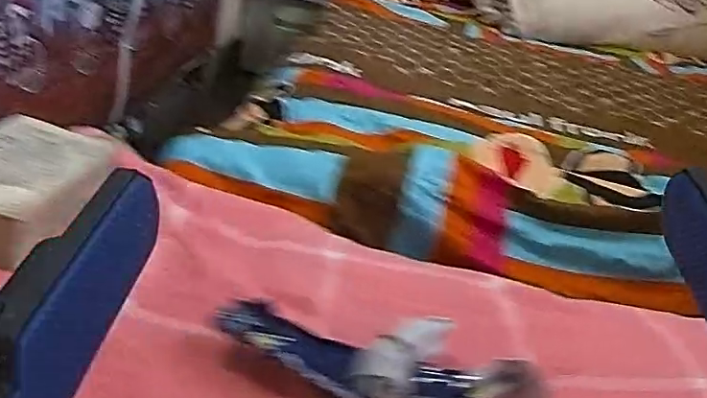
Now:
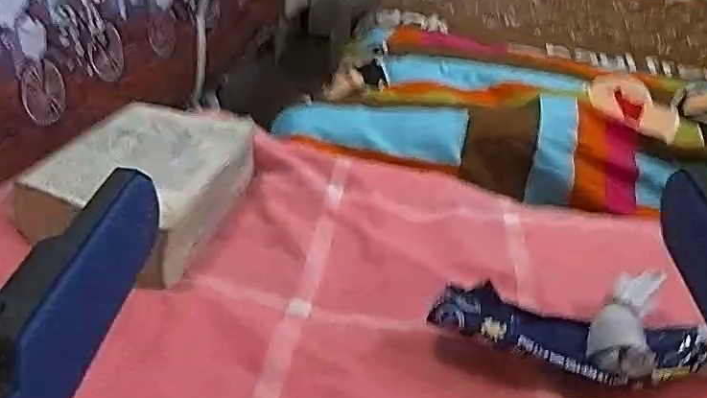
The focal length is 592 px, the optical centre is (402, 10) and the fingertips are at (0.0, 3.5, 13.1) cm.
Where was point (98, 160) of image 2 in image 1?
out of view
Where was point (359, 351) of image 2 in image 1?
[158, 345]
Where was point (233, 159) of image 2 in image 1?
[90, 172]
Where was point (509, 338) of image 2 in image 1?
[279, 351]
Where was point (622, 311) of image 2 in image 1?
[390, 346]
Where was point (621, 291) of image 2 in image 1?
[403, 330]
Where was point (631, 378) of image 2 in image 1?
out of view
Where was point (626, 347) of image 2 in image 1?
[380, 377]
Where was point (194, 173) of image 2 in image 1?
[51, 178]
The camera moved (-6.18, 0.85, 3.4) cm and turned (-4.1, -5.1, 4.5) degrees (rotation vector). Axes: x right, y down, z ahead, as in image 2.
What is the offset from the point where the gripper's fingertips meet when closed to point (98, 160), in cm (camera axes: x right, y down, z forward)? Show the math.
Match in image 1: out of view, so can't triangulate
Estimated depth ≈ 27.1 cm
Right of the camera ≈ -15.8 cm
Down from the camera ≈ 7.8 cm
From the fingertips = (right, down, depth) - fingertips = (-15.8, 7.8, 27.1) - (0.0, 3.5, 13.1) = (-15.8, 4.3, 14.0) cm
Between the fingers? no
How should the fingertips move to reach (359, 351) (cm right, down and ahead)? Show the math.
Match in image 1: (158, 345)
Lens distortion: too large to triangulate
Estimated depth ≈ 20.8 cm
Right of the camera ≈ -1.7 cm
Down from the camera ≈ 13.6 cm
From the fingertips = (right, down, depth) - fingertips = (-1.7, 13.6, 20.8) - (0.0, 3.5, 13.1) = (-1.7, 10.1, 7.7) cm
Between the fingers? no
